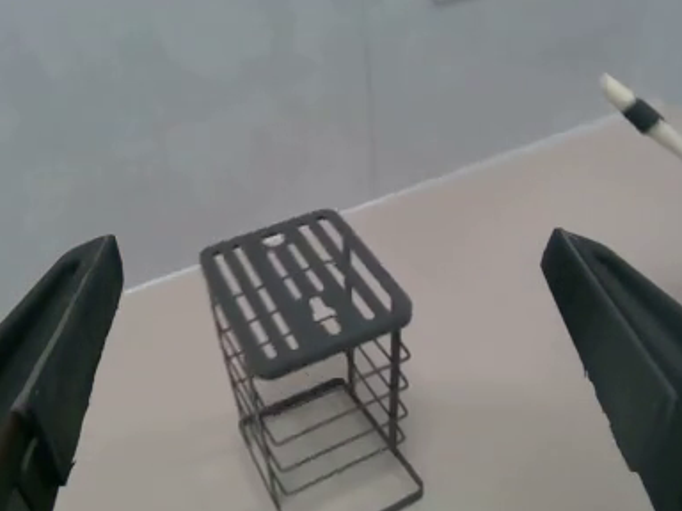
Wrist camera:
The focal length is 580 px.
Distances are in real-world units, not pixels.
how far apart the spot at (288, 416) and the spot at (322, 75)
roughly 0.459 meters
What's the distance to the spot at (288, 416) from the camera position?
Approximately 0.588 meters.
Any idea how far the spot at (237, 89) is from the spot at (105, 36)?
Estimated: 0.171 meters.
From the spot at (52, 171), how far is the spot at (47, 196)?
approx 0.033 meters
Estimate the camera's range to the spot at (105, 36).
0.644 meters.
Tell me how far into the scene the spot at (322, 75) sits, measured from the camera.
The depth is 0.799 meters.
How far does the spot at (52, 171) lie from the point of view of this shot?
Maybe 0.681 meters.
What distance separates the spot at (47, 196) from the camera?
0.690 meters.
